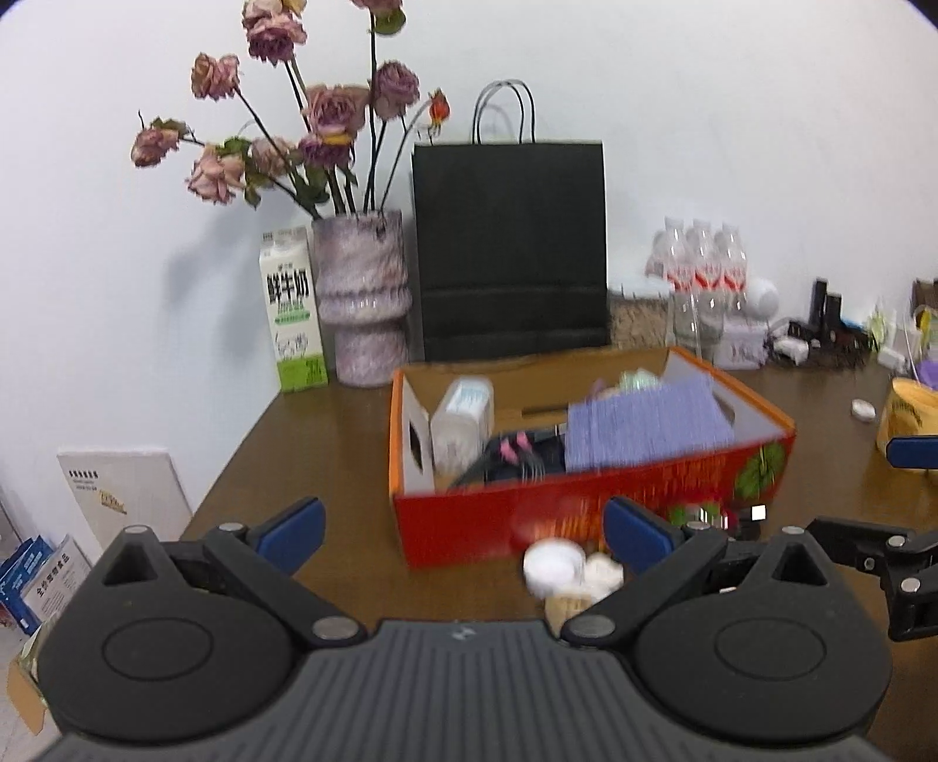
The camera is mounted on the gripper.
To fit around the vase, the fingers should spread 12.8 cm.
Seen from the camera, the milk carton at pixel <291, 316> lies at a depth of 58.0 cm.
